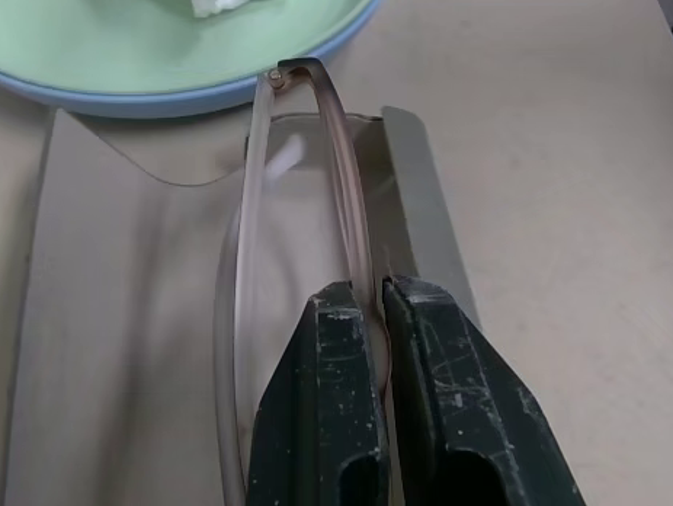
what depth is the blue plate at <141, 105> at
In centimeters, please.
17.5 cm
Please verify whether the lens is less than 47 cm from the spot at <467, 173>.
yes
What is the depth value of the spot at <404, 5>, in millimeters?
232 mm
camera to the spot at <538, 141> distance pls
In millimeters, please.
203 mm
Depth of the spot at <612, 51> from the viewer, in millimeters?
230 mm
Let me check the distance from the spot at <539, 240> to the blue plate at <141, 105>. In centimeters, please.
13.3 cm
